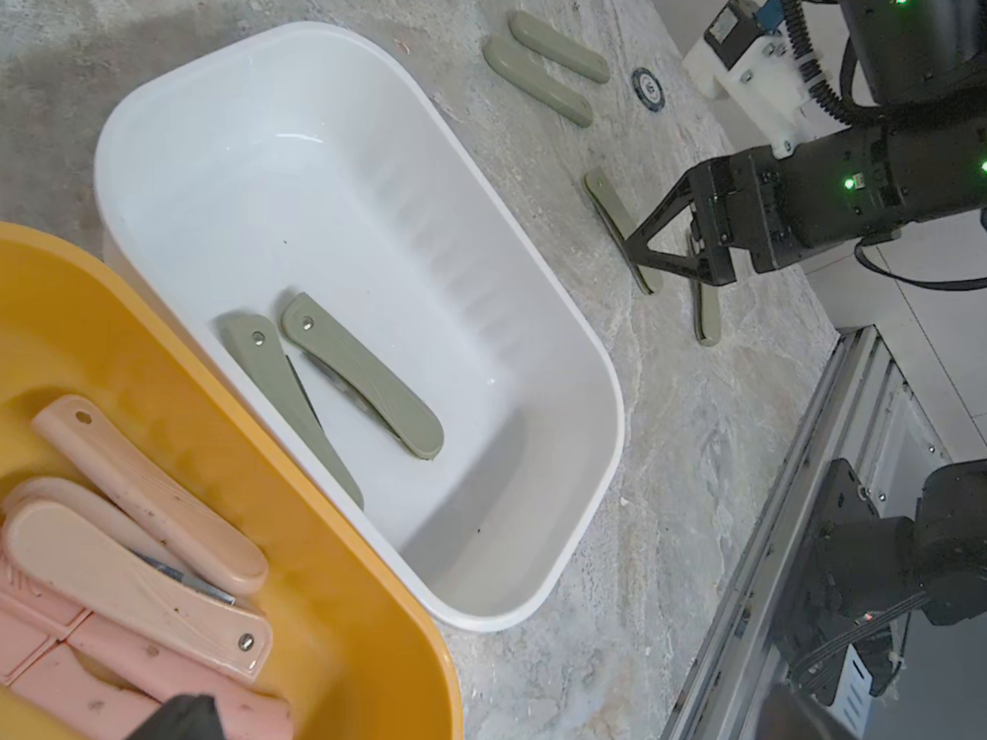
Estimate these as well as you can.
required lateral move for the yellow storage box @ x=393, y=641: left
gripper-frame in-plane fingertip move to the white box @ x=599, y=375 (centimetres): 5 to the right, then 8 down
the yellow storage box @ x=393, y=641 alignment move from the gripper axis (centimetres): 4 to the left, then 12 down
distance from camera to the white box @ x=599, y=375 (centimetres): 34
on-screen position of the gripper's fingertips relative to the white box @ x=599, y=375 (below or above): below
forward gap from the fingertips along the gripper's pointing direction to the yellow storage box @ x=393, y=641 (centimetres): 11
